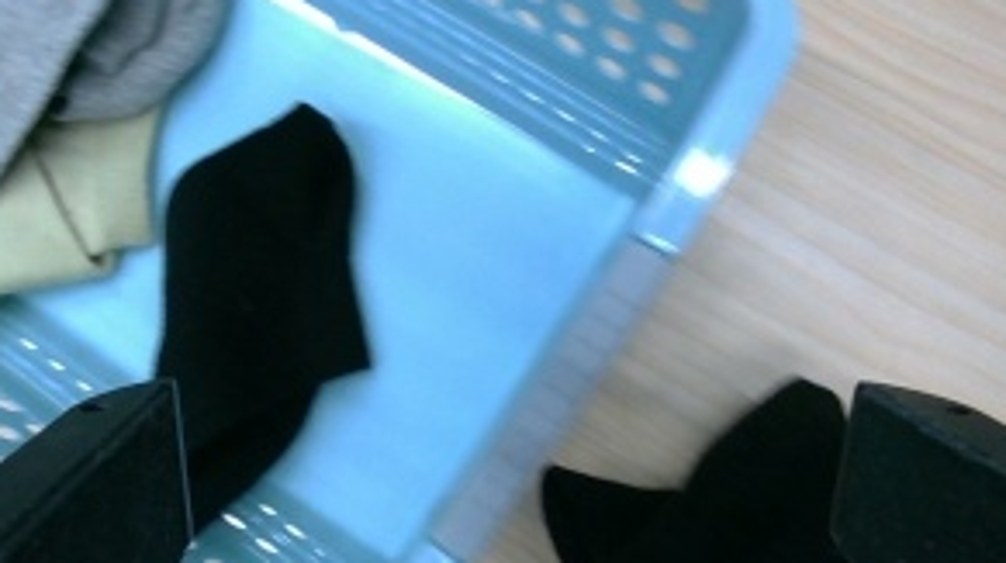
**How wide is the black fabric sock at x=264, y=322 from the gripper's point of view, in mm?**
58 mm

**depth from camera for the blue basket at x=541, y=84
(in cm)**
24.7 cm

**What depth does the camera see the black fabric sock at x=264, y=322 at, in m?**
0.226 m

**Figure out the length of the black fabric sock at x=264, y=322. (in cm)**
10.1 cm

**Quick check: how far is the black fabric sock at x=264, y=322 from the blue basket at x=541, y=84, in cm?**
11.9 cm

